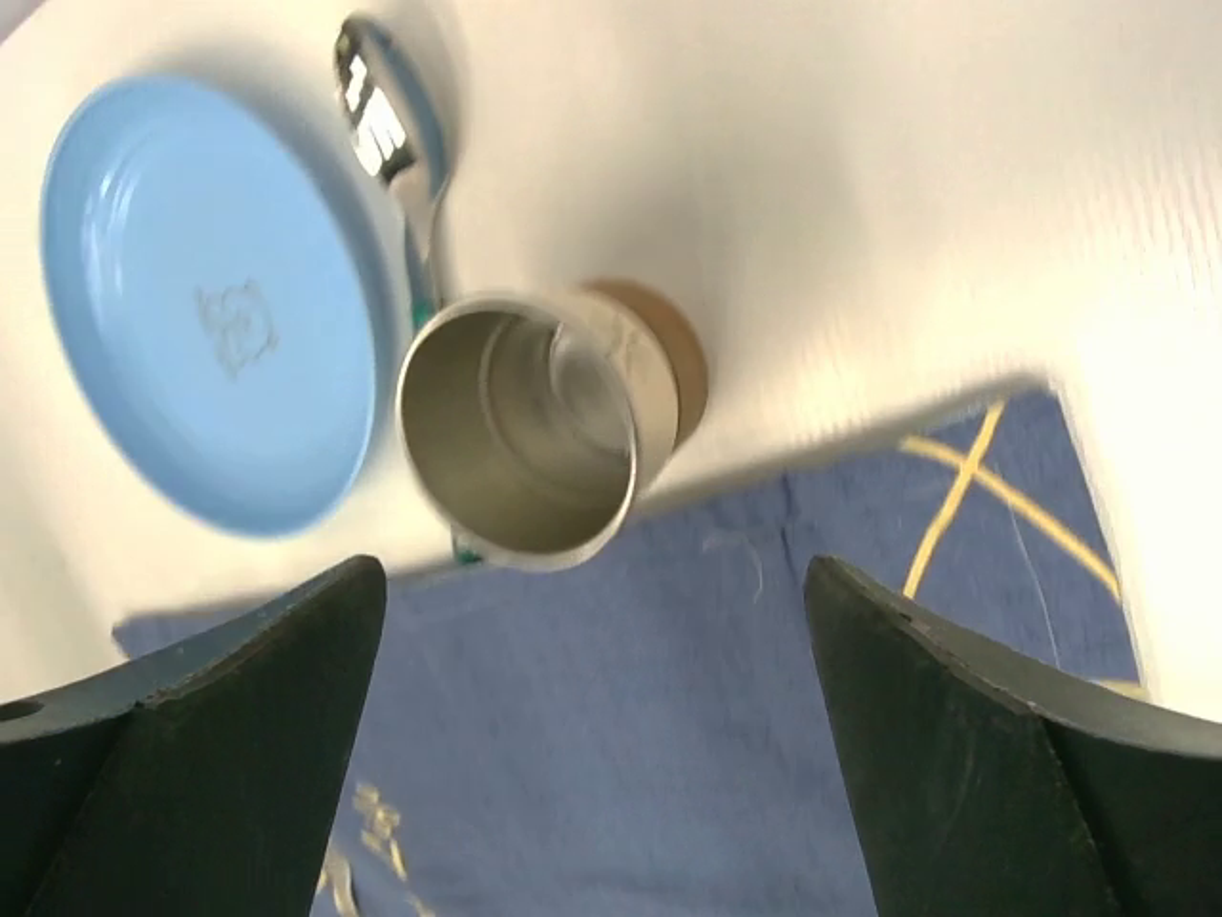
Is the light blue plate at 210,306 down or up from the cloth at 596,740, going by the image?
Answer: up
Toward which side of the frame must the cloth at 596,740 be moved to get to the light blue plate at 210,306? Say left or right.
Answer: left
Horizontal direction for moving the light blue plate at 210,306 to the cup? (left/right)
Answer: right
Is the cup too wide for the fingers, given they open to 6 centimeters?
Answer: Yep.
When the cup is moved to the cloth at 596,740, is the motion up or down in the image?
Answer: down
